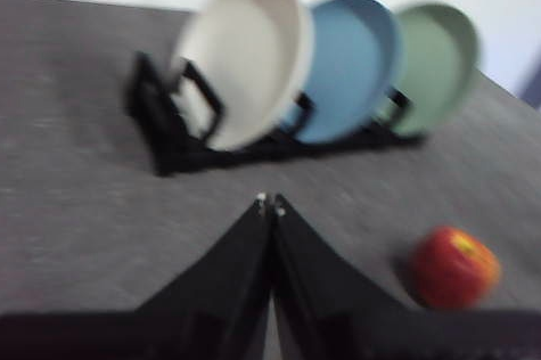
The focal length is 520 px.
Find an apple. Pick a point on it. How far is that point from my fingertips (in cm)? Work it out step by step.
Where the fingertips would meet: pixel (270, 212), depth: about 13.3 cm
Apple: pixel (455, 267), depth: about 45.5 cm
Forward = object depth - fingertip depth = 45.5 - 13.3 = 32.2 cm
Right of the fingertips: about 16.2 cm
Down from the fingertips: about 11.3 cm
Distance = sqrt(forward^2 + right^2 + down^2) = sqrt(32.2^2 + 16.2^2 + 11.3^2) = 37.8 cm
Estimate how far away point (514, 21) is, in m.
1.304
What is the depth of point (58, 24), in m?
0.708
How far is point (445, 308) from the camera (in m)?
0.468
